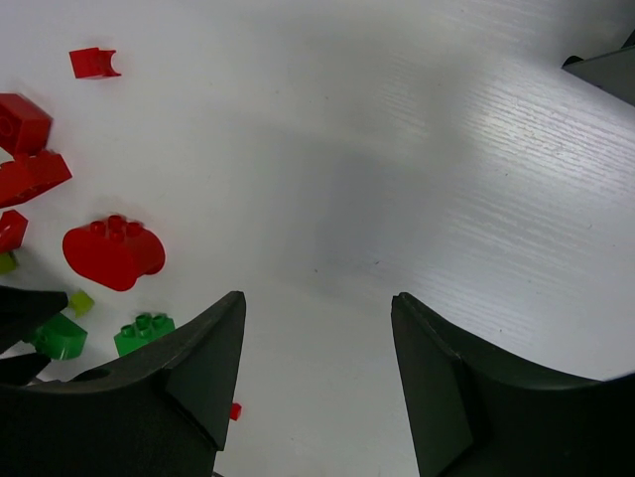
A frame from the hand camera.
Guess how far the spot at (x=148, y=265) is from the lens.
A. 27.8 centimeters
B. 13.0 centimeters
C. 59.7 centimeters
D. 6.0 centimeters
A
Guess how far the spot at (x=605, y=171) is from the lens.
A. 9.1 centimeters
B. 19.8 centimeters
B
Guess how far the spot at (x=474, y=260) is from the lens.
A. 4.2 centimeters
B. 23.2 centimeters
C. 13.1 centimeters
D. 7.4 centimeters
B
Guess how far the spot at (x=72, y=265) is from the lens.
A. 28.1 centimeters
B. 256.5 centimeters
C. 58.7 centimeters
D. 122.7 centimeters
A
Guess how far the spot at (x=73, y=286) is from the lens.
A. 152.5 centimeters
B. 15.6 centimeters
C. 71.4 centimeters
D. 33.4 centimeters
D
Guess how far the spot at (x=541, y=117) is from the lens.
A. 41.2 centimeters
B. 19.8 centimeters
B
